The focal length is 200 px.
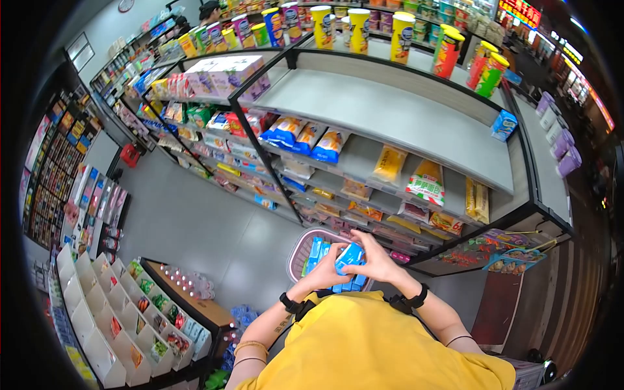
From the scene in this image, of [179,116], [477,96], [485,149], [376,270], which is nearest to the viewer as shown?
[376,270]

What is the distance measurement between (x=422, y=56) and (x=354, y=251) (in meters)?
0.822

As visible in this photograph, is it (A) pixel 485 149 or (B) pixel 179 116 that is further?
(B) pixel 179 116

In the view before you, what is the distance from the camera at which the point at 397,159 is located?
634 mm

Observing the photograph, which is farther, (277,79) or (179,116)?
(179,116)

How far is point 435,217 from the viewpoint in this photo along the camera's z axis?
27.96 inches

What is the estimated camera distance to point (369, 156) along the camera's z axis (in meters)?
0.696

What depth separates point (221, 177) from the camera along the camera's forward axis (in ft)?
5.286

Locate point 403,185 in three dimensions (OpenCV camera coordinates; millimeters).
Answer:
(265, -19, 634)

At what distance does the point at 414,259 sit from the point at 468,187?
35.66 inches

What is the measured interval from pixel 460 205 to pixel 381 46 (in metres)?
0.711

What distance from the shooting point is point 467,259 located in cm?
73.3

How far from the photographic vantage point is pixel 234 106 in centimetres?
54.1

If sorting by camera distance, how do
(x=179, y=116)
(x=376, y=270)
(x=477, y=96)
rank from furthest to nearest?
(x=179, y=116) → (x=477, y=96) → (x=376, y=270)

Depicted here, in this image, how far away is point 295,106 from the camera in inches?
23.52

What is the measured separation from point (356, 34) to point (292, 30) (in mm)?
372

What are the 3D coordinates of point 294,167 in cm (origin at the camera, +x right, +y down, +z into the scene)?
(-13.1, -10.5, 86.4)

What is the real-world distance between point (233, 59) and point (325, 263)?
2.526 ft

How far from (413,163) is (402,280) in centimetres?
42.0

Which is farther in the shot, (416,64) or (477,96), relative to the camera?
(416,64)

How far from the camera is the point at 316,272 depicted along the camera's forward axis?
480 millimetres

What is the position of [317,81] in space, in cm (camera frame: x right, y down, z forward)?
(-2.5, -40.0, 65.6)

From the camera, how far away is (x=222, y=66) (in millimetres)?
545
